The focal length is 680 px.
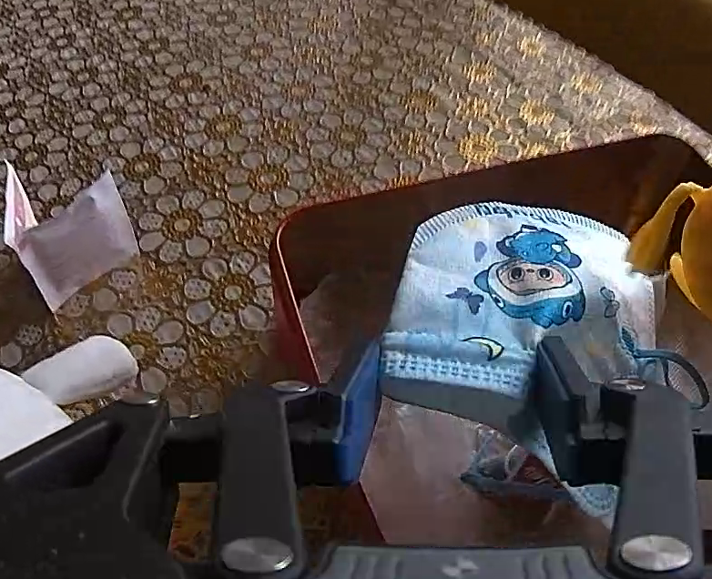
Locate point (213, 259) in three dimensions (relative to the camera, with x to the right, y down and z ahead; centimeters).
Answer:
(-6.0, -1.2, 28.4)

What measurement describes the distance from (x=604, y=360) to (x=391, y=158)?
188 millimetres

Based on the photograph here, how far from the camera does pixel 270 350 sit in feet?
0.849

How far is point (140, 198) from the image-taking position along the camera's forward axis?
0.302 metres

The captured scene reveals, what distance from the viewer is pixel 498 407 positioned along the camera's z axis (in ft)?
0.444

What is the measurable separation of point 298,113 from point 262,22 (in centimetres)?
8.8

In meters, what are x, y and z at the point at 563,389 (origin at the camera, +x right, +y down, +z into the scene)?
(0.035, 0.018, 0.112)

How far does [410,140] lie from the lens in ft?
1.077

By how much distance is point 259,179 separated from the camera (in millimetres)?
310

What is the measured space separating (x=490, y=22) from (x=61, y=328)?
304mm

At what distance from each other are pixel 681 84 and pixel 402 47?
12.92 inches

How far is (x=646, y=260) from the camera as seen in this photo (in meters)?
0.176

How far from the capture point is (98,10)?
39.0 centimetres

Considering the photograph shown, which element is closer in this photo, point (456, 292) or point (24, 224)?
point (456, 292)

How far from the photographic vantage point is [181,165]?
1.033 ft

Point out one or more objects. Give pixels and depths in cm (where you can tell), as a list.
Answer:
- worktop (147, 77): 35.2 cm
- open red box (295, 305)

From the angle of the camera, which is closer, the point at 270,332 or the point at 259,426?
the point at 259,426

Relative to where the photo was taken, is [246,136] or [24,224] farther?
[246,136]
